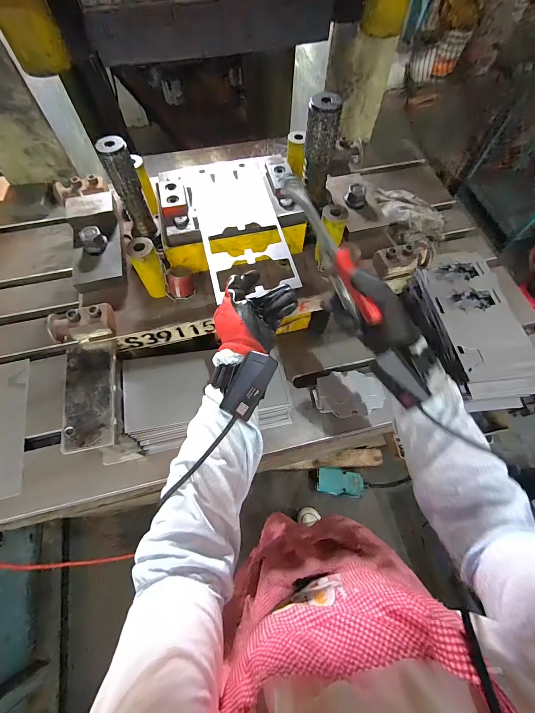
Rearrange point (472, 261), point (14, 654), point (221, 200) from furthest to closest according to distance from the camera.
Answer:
1. point (14, 654)
2. point (472, 261)
3. point (221, 200)

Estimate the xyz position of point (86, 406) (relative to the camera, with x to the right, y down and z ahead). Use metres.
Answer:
(-0.259, 0.071, 0.436)

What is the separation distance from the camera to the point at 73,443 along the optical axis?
0.416 m

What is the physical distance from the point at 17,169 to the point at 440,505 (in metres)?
1.125

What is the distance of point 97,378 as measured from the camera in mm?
468

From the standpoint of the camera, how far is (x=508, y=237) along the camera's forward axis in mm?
2174

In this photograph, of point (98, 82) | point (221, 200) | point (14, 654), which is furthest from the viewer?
point (98, 82)

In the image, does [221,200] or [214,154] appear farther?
[214,154]

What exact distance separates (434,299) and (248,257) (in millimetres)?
374

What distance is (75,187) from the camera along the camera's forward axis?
0.602 m

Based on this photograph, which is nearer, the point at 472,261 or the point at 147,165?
the point at 472,261

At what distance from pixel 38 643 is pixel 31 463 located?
1020 mm

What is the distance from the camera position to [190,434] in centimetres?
33.0

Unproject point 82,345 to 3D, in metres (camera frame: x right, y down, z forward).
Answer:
(-0.293, -0.017, 0.485)

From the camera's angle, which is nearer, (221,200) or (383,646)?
(383,646)

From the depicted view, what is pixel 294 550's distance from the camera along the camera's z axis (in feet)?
1.641

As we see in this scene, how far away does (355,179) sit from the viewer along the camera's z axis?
589 millimetres

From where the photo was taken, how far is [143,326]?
0.511 metres

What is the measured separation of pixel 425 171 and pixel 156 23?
0.839 metres

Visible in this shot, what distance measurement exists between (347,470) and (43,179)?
140.7 centimetres

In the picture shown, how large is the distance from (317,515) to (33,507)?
104.4 cm

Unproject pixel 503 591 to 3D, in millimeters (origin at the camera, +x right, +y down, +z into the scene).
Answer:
(188, 187, 244)

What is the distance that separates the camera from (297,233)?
53.4cm
